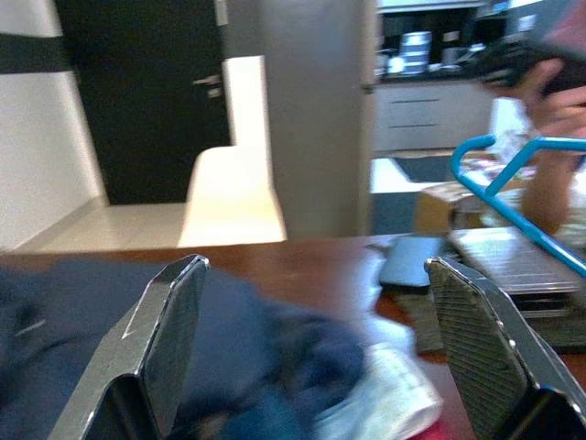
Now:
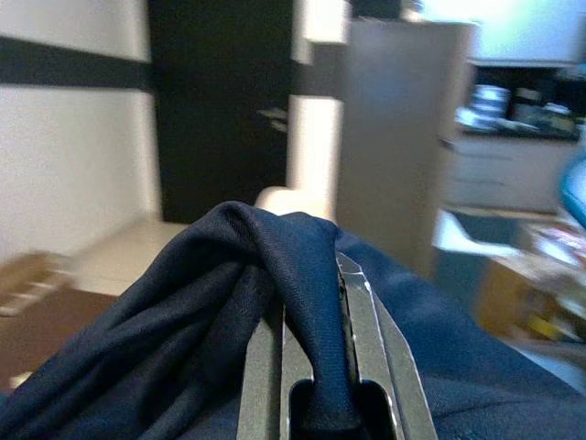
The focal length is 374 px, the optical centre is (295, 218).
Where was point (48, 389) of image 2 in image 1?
on the gripper
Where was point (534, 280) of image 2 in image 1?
[455, 203]
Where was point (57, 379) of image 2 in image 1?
on the gripper
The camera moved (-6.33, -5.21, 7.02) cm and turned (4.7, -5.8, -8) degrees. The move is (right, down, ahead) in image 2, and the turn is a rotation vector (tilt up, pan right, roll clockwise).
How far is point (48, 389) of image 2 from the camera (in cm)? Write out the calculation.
In image 1: it moves with the camera, so can't triangulate
Depth ≈ 9.3 cm
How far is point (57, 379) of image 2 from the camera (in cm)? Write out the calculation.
In image 1: it moves with the camera, so can't triangulate
Depth ≈ 9.3 cm
